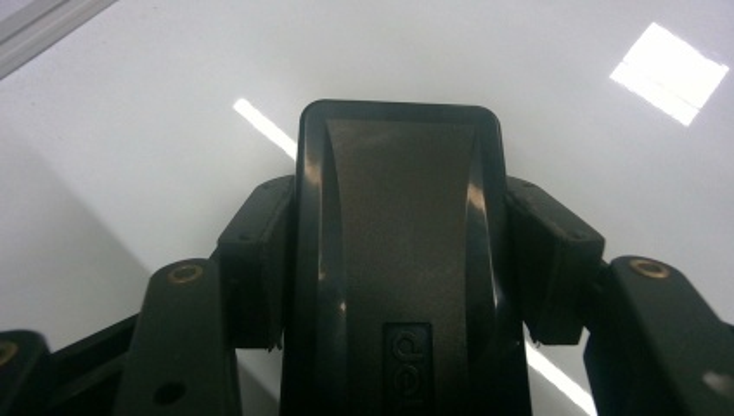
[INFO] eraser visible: True
